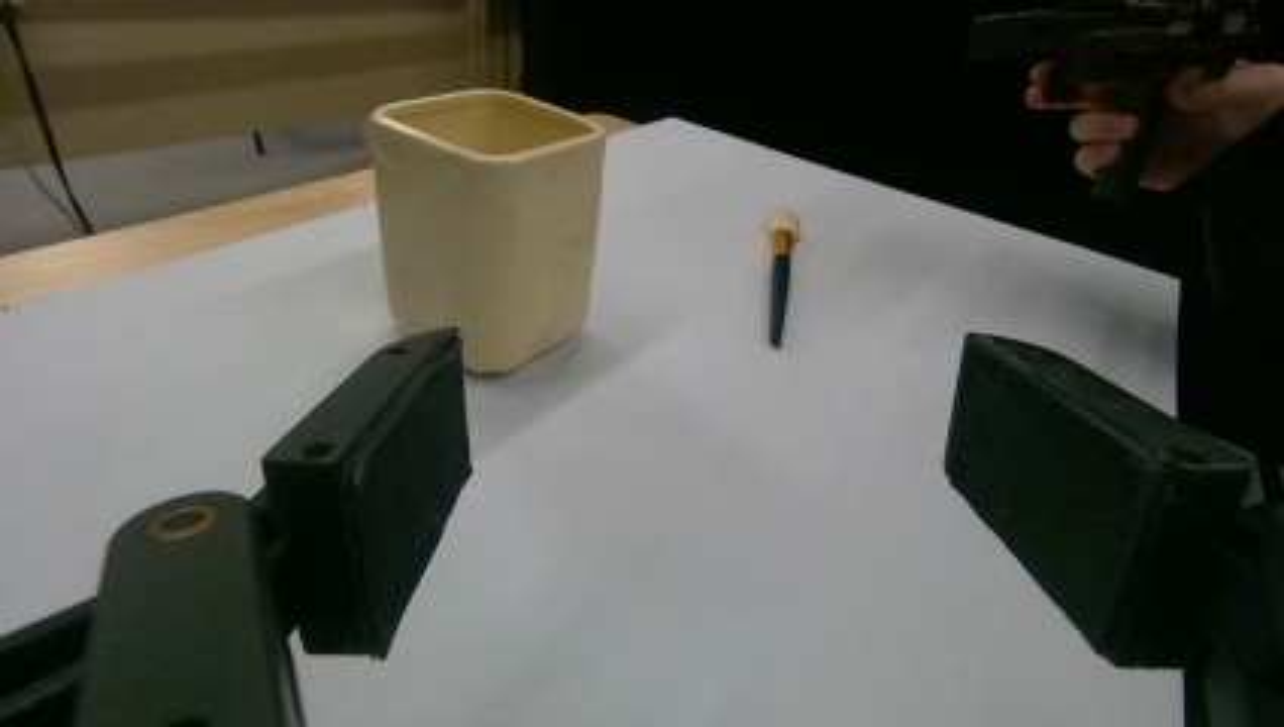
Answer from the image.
### gripper aperture needed for the cup? Give it in mm. Tell me briefly.
The cup: about 98 mm.

### How far is the cup from me, looking through this camera? Give it in mm. Answer in a sentence.
It's 264 mm away.

### Please estimate the real-world length of the cup, taking its longest visible dimension. Give it in mm. Tell me briefly.
Roughly 142 mm.

